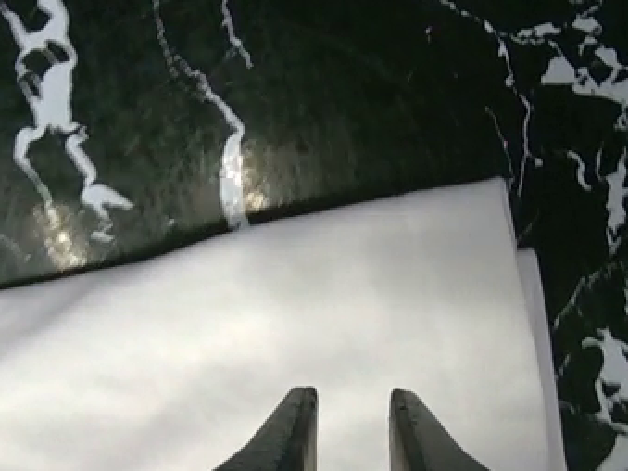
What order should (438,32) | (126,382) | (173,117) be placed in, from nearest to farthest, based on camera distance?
1. (438,32)
2. (173,117)
3. (126,382)

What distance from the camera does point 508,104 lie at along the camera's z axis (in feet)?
0.520

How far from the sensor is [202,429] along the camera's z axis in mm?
208

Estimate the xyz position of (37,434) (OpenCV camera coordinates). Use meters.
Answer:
(-0.085, 0.062, 0.224)

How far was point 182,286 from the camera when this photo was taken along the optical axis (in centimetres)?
19.5

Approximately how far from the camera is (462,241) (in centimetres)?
17.1

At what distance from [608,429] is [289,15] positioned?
127 mm

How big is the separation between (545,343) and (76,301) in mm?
127

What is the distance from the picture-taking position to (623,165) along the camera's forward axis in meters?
0.156

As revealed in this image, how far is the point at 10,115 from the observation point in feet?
0.626

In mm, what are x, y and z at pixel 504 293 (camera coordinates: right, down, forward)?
(46, 14, 173)

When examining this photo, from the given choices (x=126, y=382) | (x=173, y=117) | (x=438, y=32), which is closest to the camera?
(x=438, y=32)

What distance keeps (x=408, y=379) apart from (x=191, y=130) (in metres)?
0.082

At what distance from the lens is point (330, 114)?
0.556 ft

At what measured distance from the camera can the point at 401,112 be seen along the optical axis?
16.5 centimetres

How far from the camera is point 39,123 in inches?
7.46

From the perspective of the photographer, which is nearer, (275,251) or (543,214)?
(543,214)

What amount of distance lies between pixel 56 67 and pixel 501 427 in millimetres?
143

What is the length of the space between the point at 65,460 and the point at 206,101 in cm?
12.2

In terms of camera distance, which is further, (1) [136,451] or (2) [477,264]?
(1) [136,451]

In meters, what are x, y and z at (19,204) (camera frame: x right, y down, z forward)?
(-0.078, -0.008, 0.199)

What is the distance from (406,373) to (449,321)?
0.061 feet

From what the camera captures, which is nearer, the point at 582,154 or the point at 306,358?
the point at 582,154
